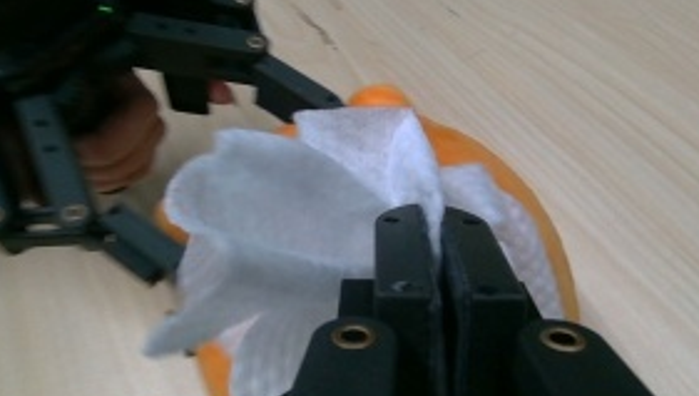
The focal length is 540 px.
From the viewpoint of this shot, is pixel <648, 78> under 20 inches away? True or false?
true

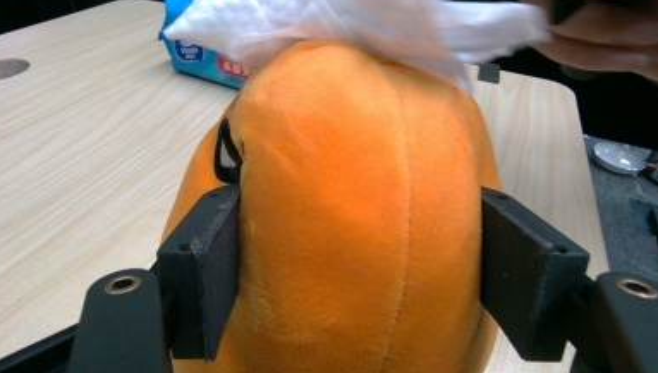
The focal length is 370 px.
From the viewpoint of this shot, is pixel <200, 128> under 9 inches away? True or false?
false

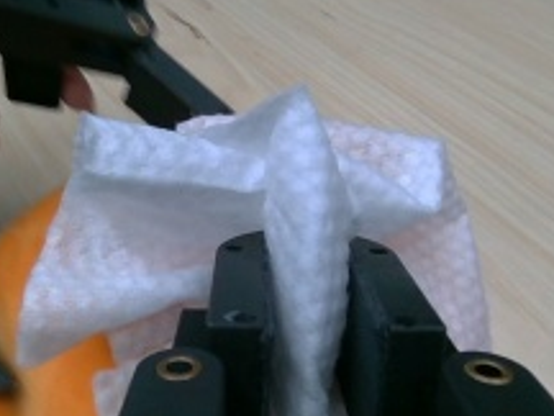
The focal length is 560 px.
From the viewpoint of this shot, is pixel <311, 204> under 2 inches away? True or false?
false

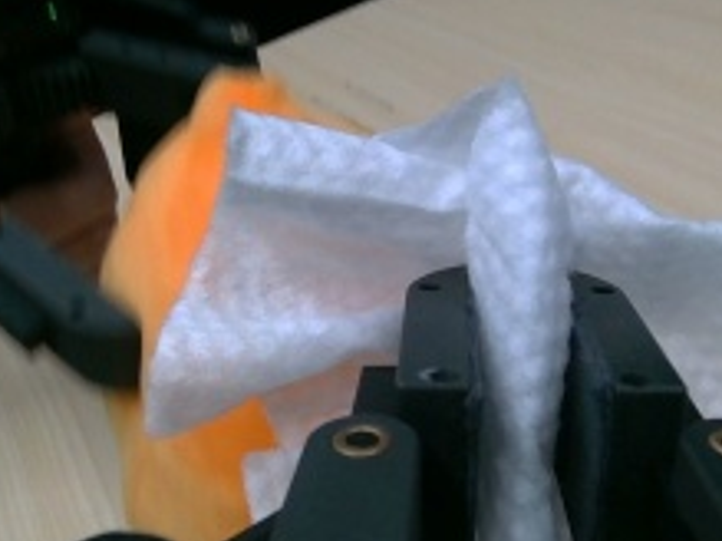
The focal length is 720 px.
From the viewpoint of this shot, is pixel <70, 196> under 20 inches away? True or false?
true

